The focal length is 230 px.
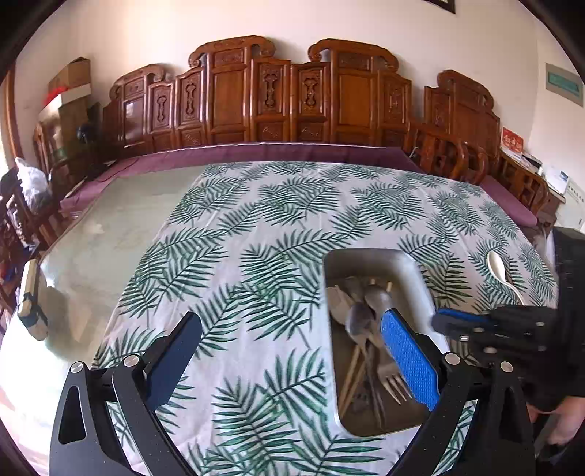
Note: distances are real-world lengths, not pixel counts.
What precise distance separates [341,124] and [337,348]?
3.874 feet

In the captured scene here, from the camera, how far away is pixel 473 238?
1.222ft

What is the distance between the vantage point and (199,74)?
934mm

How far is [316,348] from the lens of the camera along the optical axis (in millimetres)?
229

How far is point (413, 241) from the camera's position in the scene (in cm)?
36.2

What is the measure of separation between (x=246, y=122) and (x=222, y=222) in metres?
0.963

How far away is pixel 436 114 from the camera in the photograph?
3.188 feet

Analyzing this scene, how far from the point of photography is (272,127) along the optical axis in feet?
3.611

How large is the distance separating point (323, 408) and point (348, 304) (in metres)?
0.121

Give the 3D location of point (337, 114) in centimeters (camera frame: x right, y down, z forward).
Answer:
(24.4, -73.0, 104.5)

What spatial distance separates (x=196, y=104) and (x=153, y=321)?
128.5 cm

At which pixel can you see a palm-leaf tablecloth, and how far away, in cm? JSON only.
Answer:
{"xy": [278, 227], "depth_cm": 38.3}

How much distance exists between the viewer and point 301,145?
41.27 inches

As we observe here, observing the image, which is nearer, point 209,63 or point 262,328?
point 262,328

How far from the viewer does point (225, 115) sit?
3.512 feet

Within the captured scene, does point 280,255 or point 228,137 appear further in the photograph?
point 228,137

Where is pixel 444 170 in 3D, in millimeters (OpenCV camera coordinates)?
(643, -335, 751)

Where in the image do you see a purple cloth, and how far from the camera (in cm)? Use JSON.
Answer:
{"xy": [256, 150], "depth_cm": 100.1}

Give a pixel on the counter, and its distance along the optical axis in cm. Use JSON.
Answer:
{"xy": [109, 234], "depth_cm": 37.3}

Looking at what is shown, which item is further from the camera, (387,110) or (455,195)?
(387,110)
